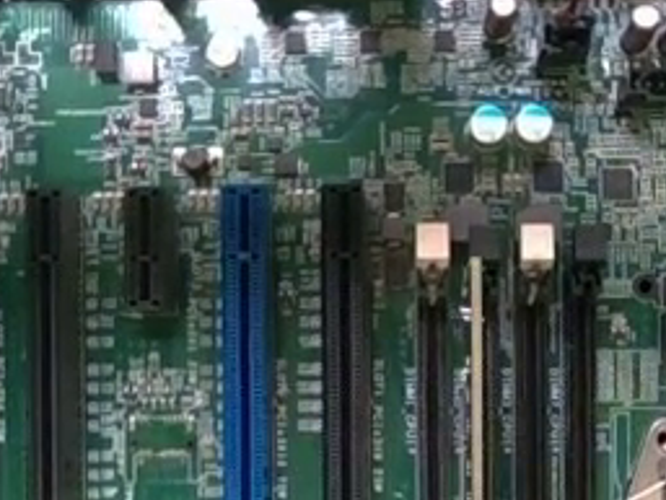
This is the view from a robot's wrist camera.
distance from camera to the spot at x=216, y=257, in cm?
About 22.1 centimeters

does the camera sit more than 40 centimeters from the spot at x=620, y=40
No

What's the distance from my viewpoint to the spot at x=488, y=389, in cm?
About 20.9 centimeters

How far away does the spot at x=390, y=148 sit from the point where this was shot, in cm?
About 22.1 centimeters

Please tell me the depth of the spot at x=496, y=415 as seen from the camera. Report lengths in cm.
About 21.0 centimeters

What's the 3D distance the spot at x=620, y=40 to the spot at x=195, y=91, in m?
About 0.091 meters

